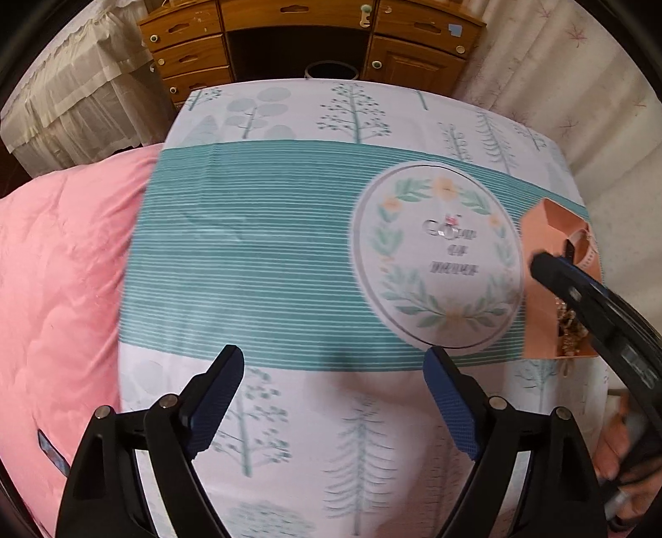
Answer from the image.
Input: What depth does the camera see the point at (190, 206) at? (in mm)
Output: 229
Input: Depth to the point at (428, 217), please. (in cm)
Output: 23.9
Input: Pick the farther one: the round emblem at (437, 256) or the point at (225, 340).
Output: round emblem at (437, 256)
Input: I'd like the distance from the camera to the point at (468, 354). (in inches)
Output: 8.1
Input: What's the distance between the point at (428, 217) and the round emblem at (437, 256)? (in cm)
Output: 4.1
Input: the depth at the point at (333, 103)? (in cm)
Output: 28.0
